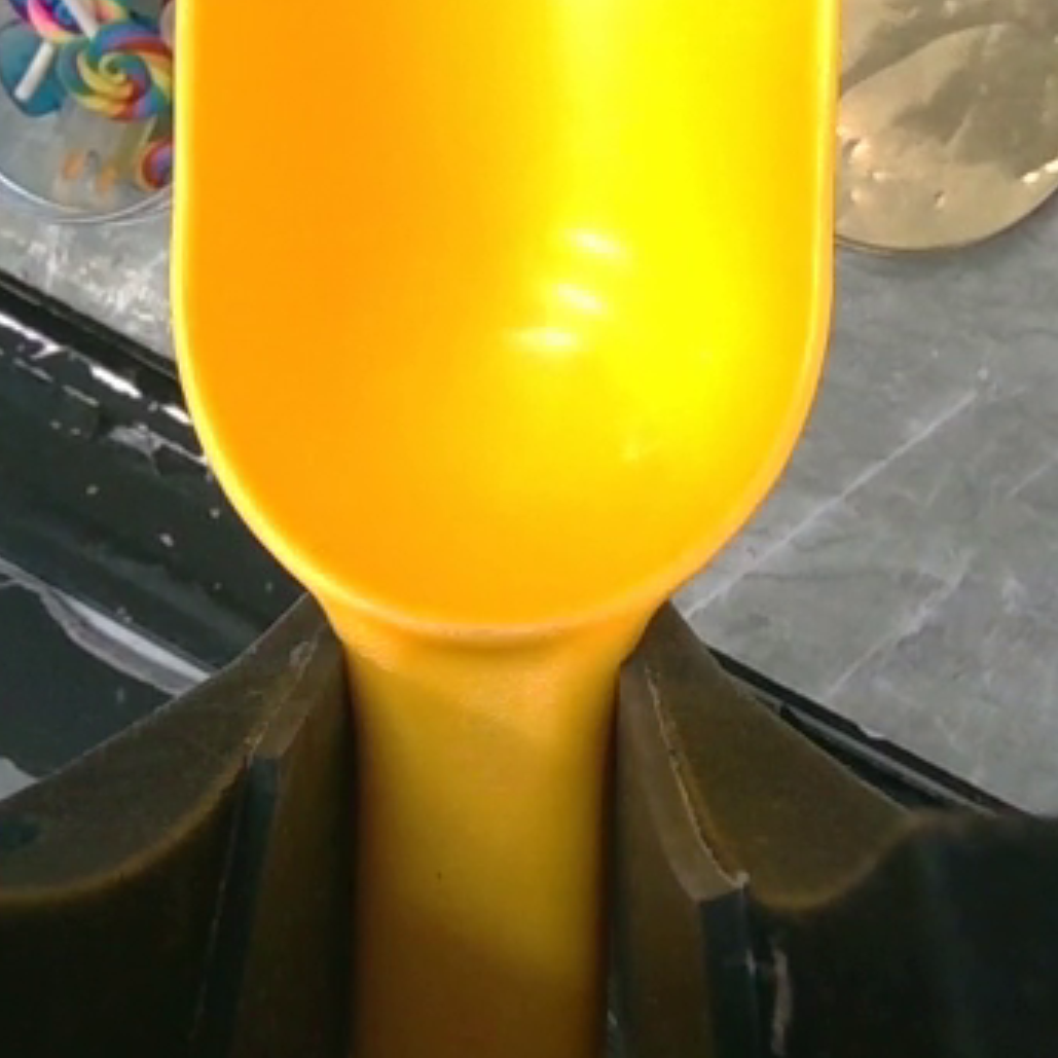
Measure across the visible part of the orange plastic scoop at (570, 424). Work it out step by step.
Real size ≈ 5.3 cm
Edge pixels: (196, 418), (798, 429)
Size in the image = √((798 − 196)² + (429 − 418)²) = 602 px
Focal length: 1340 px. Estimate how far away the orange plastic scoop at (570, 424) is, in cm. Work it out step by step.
Depth = focal length × real size ÷ size in the image = 1340 × 5.3 ÷ 602 = 11.8 cm
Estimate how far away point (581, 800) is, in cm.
11.4
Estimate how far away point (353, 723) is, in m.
0.112
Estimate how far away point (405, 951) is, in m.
0.112
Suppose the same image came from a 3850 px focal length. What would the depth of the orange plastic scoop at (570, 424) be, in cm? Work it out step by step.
Depth = focal length × real size ÷ size in the image = 3850 × 5.3 ÷ 602 = 33.9 cm
